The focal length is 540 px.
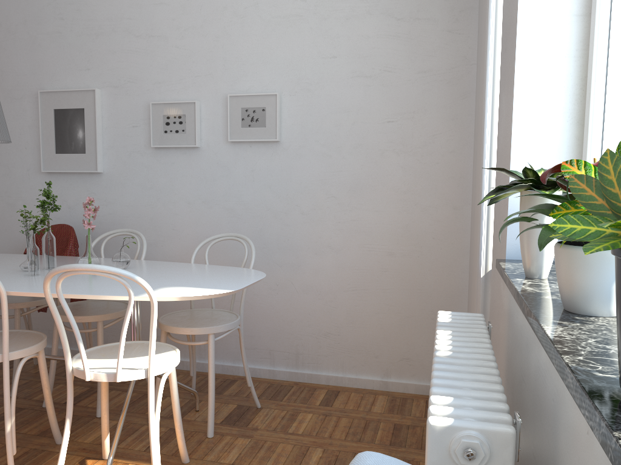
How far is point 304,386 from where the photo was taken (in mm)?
3179

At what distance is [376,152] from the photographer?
3.03m

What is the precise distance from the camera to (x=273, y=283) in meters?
3.25

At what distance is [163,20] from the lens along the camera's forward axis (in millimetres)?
3266

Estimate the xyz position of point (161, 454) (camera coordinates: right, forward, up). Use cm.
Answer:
(-65, 236, -93)

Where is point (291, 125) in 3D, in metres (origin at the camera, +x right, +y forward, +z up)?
(-0.11, 3.13, 0.68)

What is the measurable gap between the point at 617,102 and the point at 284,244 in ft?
6.60

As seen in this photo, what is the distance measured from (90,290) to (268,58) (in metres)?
1.76

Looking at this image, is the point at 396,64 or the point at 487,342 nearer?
the point at 487,342

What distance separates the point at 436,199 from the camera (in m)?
2.97

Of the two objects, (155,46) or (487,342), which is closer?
(487,342)

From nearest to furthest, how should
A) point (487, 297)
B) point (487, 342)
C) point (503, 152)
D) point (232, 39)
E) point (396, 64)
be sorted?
point (487, 342) → point (487, 297) → point (503, 152) → point (396, 64) → point (232, 39)

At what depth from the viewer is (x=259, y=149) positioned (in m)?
3.19

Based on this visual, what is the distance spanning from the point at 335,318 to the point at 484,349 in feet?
6.15

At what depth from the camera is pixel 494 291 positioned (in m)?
2.24

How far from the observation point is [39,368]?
2.34m

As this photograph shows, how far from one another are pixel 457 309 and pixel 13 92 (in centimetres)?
317

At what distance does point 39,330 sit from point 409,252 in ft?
8.48

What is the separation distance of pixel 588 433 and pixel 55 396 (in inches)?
116

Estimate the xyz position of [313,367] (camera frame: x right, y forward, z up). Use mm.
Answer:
(20, 3241, -757)

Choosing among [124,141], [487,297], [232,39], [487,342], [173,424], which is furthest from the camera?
[124,141]

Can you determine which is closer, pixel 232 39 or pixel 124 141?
pixel 232 39

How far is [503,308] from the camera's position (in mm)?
1871
